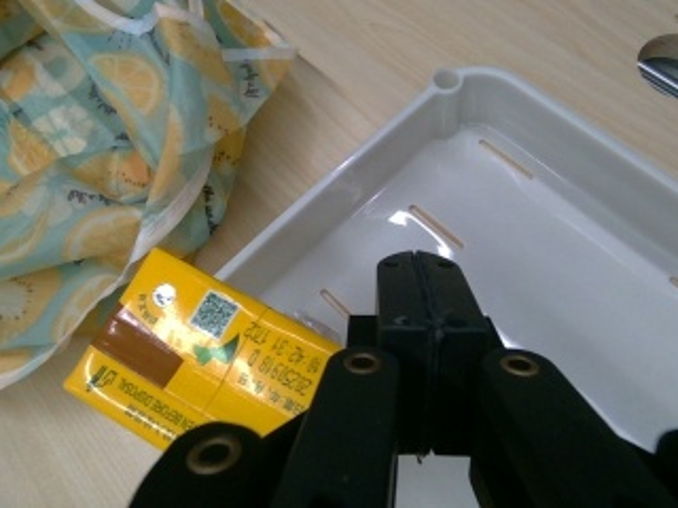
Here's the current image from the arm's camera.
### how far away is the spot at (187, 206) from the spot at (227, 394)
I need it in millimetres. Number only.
100

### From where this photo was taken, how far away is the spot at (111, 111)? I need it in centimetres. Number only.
29.0

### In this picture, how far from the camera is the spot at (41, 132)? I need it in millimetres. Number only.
291

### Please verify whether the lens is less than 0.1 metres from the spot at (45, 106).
no

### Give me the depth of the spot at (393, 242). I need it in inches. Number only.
9.1

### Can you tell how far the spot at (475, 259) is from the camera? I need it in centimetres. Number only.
22.3

